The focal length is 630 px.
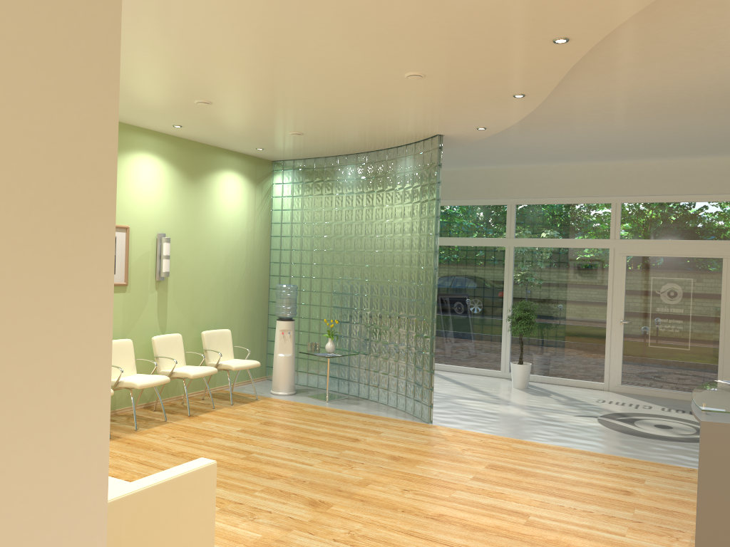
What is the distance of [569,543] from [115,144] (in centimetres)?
379

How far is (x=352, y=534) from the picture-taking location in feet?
14.0

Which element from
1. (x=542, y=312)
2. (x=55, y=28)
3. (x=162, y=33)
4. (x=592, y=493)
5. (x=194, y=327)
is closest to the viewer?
(x=55, y=28)

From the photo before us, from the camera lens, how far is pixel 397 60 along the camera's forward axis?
468 centimetres

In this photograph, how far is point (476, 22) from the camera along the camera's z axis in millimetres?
3905

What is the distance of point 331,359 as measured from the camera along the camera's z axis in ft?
29.5

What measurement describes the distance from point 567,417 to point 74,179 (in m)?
7.06

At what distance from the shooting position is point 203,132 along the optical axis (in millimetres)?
7651

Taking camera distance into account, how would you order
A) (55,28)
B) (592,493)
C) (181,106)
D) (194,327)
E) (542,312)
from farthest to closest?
(542,312)
(194,327)
(181,106)
(592,493)
(55,28)

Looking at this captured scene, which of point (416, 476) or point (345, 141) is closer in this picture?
point (416, 476)

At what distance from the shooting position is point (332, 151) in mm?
8618

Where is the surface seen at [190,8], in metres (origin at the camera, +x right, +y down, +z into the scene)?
(-1.06, -1.61, 3.84)

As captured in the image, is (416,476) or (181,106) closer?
(416,476)

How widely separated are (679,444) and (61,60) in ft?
22.8

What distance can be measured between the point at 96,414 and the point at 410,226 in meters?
5.91

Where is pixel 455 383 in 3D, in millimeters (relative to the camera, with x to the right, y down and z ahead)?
(1416, 1729, 9924)

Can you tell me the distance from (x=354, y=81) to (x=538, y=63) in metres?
1.50

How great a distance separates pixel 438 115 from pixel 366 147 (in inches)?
81.4

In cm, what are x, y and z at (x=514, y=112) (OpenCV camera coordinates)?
(144, -156, 611)

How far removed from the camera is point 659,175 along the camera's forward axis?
367 inches

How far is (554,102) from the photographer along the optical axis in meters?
6.26

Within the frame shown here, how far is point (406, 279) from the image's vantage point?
7900 millimetres

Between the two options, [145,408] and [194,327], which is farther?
[194,327]
